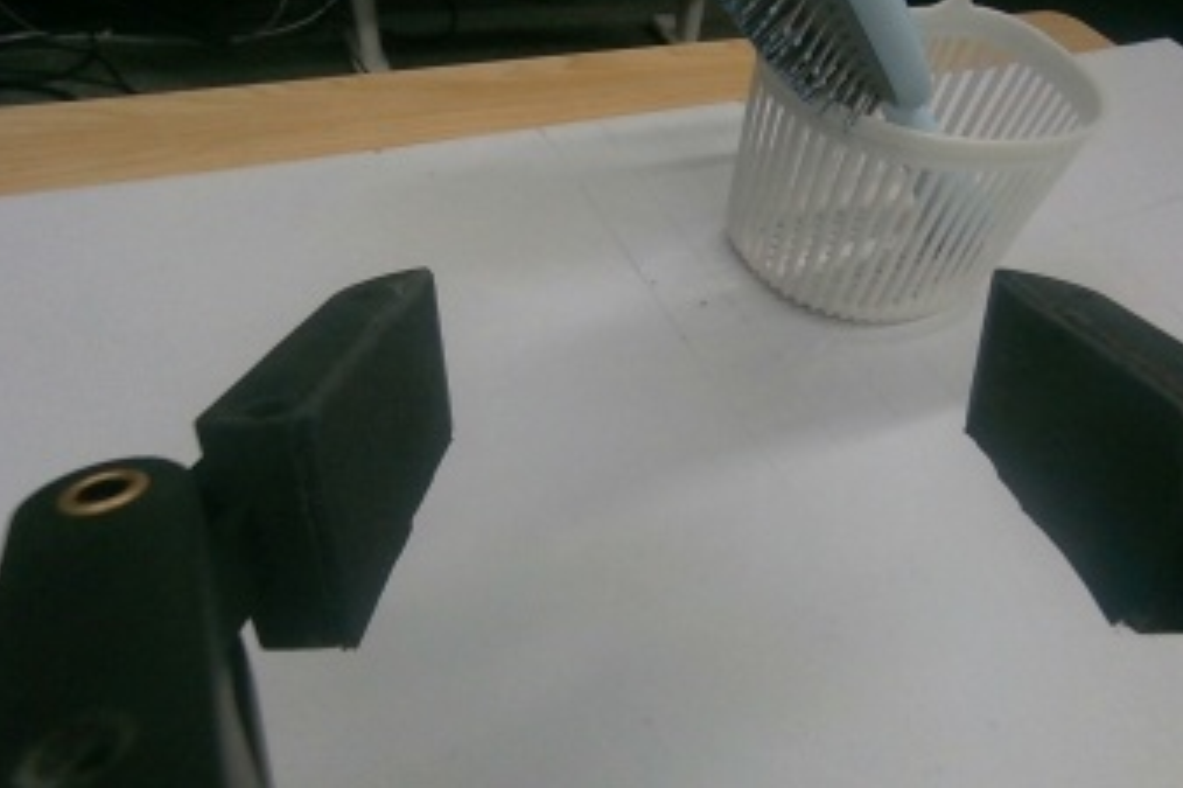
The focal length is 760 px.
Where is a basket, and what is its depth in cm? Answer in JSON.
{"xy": [880, 208], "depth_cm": 27.2}
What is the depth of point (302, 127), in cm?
37.8
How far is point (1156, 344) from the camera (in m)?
0.09
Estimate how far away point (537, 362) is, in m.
0.28
